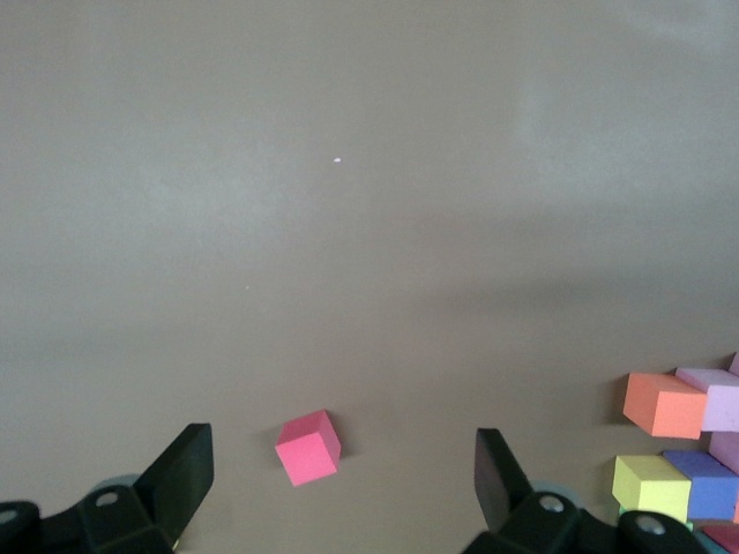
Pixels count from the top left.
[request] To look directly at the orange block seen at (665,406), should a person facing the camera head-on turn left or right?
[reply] left
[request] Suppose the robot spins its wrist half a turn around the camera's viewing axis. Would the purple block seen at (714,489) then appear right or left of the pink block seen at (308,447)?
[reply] left
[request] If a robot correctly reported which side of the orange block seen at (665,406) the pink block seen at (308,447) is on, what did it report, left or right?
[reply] left
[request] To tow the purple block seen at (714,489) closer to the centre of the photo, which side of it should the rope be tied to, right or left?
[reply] left
